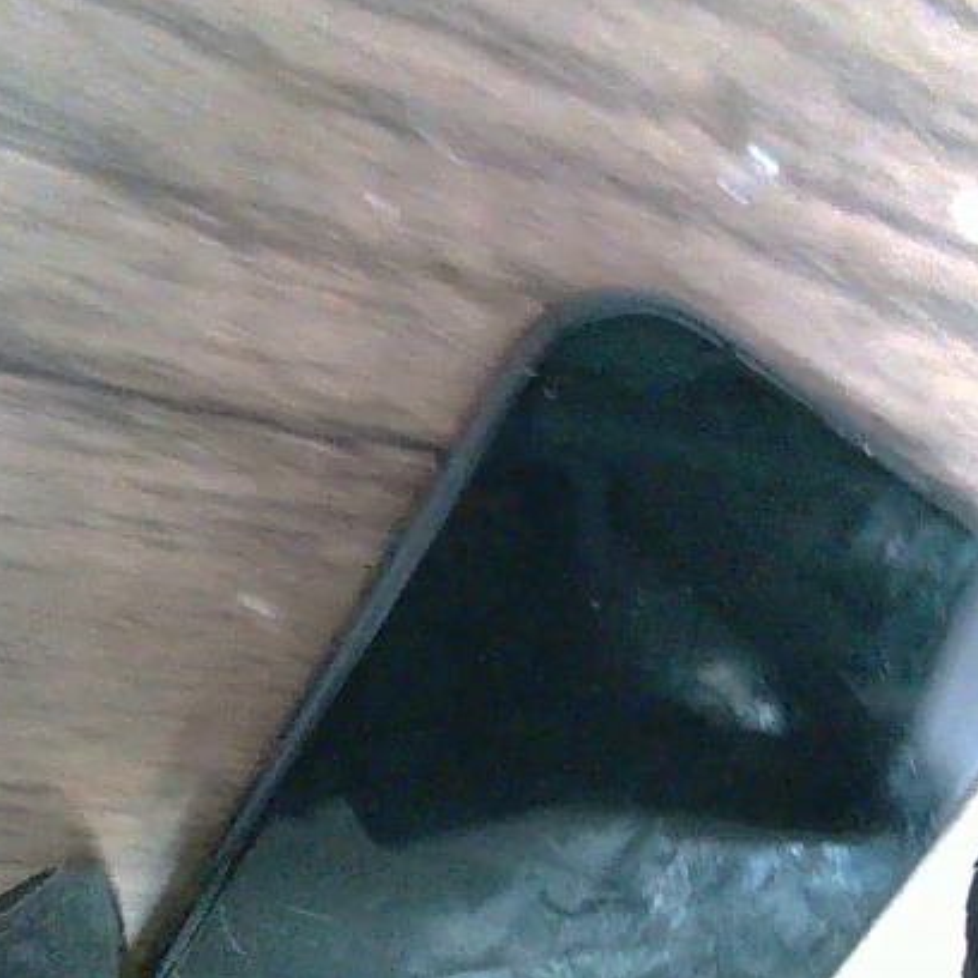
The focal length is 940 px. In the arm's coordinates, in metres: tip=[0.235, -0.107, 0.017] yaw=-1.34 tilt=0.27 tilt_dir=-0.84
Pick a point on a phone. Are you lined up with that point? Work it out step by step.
Phone: at (665, 689)
Where the gripper would land: (531, 896)
Gap right in the image: about 0.014 m
Gap up in the image: about 0.021 m
Image right, in the arm's axes = (cos(yaw), sin(yaw)) = (cos(-1.34), sin(-1.34)) = (0.229, -0.973)
Image up, in the arm's axes = (-sin(yaw), cos(yaw)) = (0.973, 0.229)
Move = gap right * image right + gap up * image up = 0.014 * (0.229, -0.973) + 0.021 * (0.973, 0.229) = (0.024, -0.009) m
Goal = tip + move = (0.235, -0.107) + (0.024, -0.009) = (0.259, -0.116) m
Length of the move = sqrt(0.024^2 + (-0.009)^2) = 0.026 m
Lined up (within 0.02 m)? 0.026 >= 0.02, so no
